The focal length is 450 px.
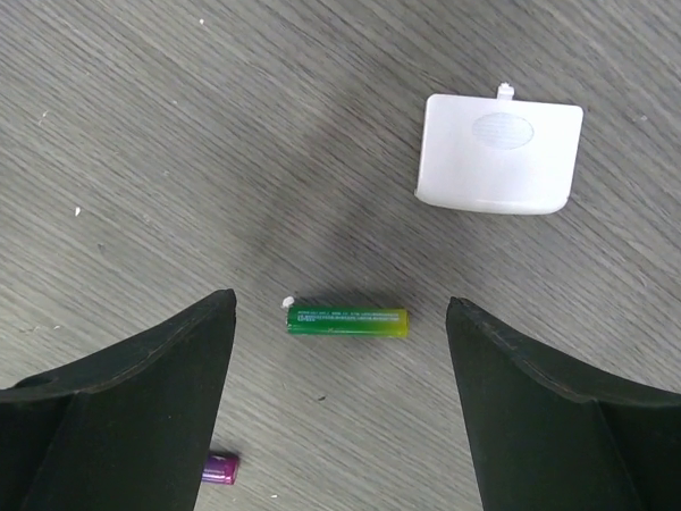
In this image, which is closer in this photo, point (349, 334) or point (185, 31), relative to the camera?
point (185, 31)

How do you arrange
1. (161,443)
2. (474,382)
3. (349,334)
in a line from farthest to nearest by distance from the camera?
1. (349,334)
2. (474,382)
3. (161,443)

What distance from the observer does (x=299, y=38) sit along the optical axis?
13.3cm

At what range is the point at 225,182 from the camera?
0.15 meters

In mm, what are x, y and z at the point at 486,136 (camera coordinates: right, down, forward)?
(45, -37, 137)

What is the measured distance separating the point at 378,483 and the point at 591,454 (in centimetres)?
15.1

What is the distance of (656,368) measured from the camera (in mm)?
167

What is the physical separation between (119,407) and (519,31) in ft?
0.46

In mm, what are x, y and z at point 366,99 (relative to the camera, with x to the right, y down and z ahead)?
(8, -49, 138)

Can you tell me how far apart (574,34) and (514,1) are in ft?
0.07

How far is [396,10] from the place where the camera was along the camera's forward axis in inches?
5.09

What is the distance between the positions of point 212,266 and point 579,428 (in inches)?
5.03

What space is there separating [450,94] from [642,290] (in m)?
0.10

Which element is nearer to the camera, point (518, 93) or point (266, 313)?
point (518, 93)

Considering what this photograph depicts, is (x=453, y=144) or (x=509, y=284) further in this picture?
(x=509, y=284)

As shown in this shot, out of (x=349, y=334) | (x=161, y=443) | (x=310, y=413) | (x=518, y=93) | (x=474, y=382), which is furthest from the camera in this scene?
(x=310, y=413)

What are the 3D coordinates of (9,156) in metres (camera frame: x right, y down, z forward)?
(-0.112, -0.034, 0.150)

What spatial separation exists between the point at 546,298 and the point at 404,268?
0.05 meters

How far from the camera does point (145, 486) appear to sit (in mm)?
86

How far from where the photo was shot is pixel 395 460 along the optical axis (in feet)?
0.62

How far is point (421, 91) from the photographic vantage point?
13.7 cm

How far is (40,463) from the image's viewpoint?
59mm

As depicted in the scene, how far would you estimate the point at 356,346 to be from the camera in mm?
170
